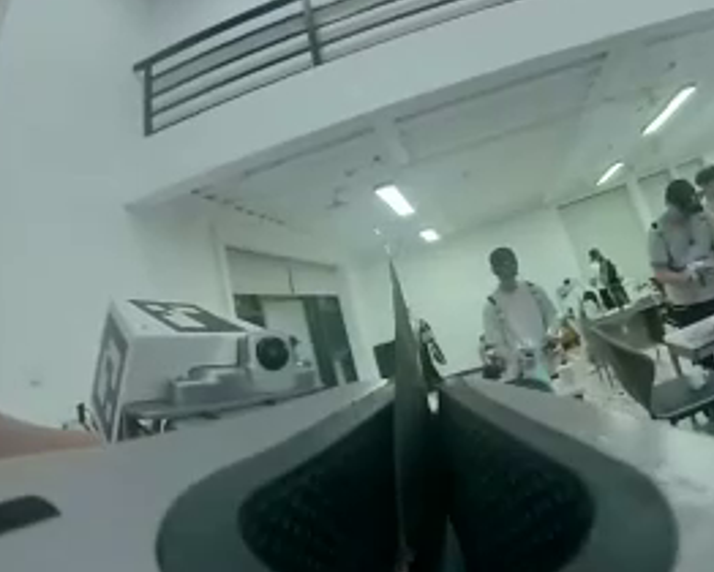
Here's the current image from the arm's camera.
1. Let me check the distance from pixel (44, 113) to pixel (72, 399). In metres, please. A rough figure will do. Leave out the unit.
1.9
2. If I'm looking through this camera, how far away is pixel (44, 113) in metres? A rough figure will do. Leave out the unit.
2.4
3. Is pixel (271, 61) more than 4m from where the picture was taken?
No
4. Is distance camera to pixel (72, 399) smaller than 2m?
No
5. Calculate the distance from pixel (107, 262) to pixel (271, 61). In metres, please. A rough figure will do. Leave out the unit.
2.0
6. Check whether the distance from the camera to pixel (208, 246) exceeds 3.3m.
Yes
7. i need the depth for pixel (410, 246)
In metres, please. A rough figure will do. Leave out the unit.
7.2
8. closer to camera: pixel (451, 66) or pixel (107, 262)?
pixel (451, 66)
